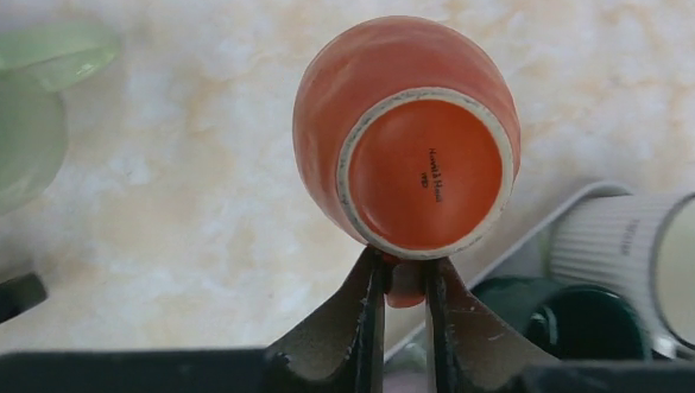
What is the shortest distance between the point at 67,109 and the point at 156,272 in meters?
0.097

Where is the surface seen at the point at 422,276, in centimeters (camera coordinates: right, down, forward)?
(1.9, 2.0, 13.0)

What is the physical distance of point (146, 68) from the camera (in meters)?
0.294

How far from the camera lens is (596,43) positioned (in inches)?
14.16

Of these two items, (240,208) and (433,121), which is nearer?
(433,121)

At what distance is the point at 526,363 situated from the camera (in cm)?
7.0

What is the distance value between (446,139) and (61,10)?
0.853 ft

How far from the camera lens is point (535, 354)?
0.250ft

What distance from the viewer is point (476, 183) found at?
0.110m

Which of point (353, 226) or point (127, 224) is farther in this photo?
point (127, 224)

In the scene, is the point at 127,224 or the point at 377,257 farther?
the point at 127,224

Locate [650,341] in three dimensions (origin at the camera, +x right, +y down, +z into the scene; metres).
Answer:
(0.167, 0.080, 0.265)

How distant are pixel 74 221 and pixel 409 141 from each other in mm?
240

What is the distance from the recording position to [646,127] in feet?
1.217

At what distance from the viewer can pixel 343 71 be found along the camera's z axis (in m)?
0.117

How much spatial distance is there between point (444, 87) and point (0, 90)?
0.613 ft

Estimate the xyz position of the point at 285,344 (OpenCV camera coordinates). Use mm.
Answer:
(-9, 23, 83)

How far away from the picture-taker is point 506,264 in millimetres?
337

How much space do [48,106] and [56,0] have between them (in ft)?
0.216

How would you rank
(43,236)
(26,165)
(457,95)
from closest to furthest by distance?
(457,95)
(26,165)
(43,236)

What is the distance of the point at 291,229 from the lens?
0.312m

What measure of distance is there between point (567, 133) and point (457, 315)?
30.4cm

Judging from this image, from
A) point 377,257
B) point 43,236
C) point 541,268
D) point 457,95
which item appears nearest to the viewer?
point 457,95
